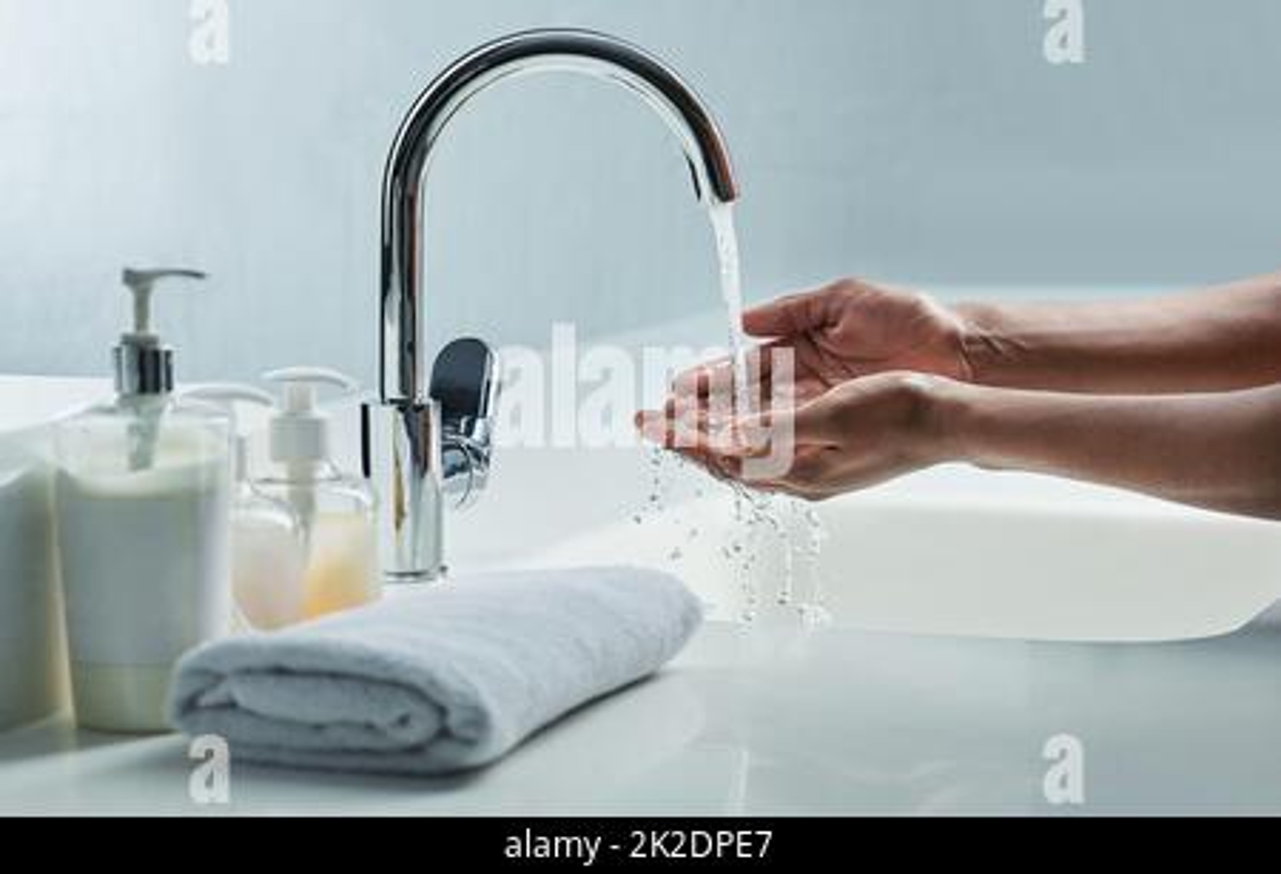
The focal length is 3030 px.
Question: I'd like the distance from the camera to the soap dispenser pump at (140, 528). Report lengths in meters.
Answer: About 1.313 meters

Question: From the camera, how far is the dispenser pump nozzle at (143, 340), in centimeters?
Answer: About 133.2 centimeters

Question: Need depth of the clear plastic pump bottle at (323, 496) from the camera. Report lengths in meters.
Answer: About 1.465 meters

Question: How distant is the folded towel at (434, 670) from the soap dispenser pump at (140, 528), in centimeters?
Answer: About 14.8 centimeters

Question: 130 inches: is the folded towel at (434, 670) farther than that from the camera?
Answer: No

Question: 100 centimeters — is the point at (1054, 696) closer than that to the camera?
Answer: No

